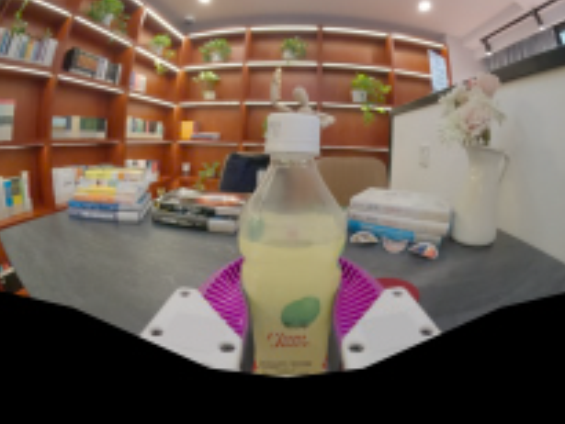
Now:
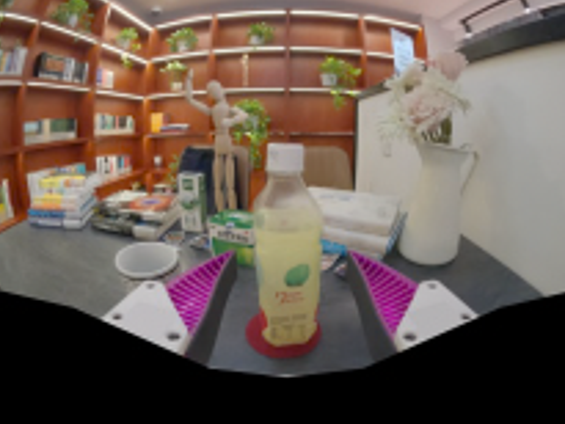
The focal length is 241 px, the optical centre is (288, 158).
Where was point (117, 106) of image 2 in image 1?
[148, 110]
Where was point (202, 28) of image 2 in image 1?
[236, 40]
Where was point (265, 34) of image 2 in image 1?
[299, 49]
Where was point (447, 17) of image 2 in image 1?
[469, 36]
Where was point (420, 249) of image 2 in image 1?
[469, 233]
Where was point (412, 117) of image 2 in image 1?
[467, 124]
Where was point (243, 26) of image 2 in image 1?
[276, 40]
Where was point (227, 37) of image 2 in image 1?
[260, 50]
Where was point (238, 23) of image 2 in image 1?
[271, 37]
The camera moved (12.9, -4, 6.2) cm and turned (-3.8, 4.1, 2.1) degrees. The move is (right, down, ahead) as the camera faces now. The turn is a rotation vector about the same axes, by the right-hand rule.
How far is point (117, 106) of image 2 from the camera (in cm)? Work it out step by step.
Match in image 1: (148, 110)
Lens distortion: too large to triangulate
Depth ~ 202.6 cm
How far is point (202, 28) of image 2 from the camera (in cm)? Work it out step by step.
Match in image 1: (236, 40)
Lens distortion: too large to triangulate
Depth ~ 235.0 cm
